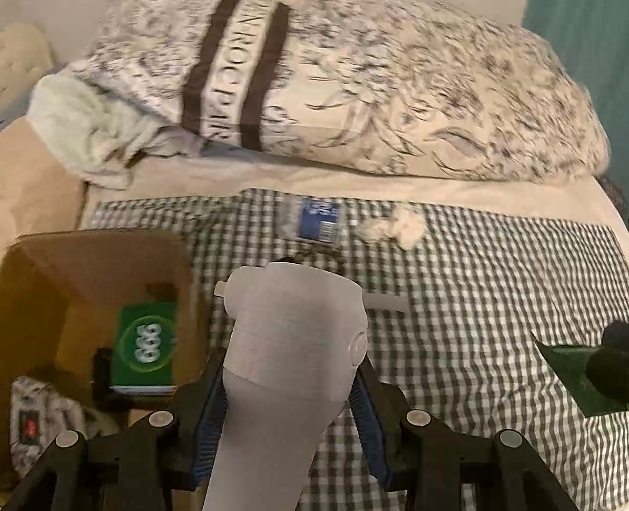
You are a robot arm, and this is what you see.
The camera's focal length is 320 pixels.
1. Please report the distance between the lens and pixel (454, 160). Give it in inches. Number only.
20.4
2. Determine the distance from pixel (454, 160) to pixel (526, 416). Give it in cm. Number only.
42.3
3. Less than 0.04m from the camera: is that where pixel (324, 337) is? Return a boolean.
False
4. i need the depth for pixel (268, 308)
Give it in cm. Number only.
8.9
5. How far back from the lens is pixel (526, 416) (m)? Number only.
0.315
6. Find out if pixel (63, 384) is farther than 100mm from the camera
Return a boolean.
True
